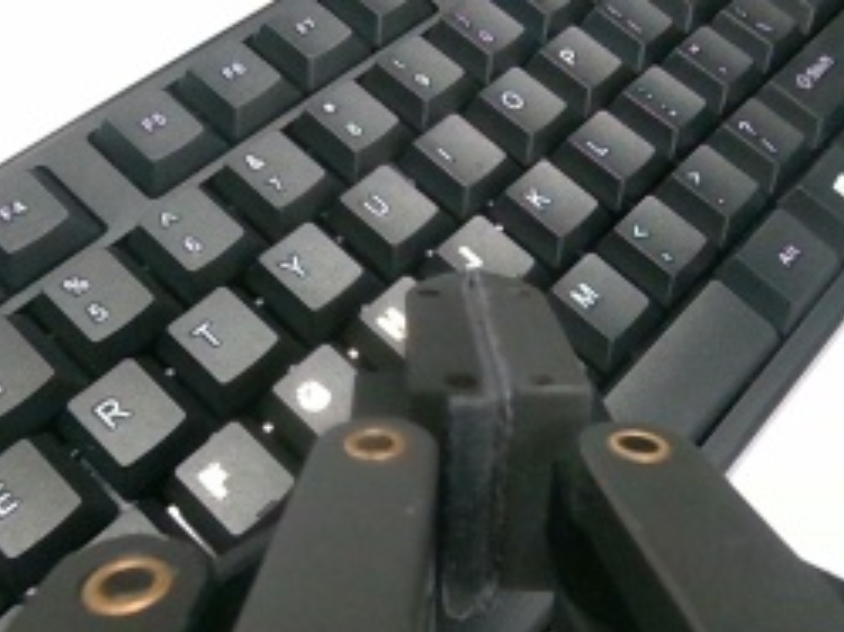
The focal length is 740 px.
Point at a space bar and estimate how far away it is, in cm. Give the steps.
Location: (680, 383)
Edge pixels: (656, 341), (731, 404)
Size in the image = √((731 - 656)² + (404 - 341)²) = 98 px
True size ≈ 1.7 cm
Depth = focal length · true size / size in the image = 740 · 1.7 / 98 = 12.8 cm
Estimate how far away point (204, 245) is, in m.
0.121
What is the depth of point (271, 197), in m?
0.126
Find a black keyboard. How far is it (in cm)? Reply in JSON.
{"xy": [65, 363], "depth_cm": 11.3}
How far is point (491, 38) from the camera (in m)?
0.146
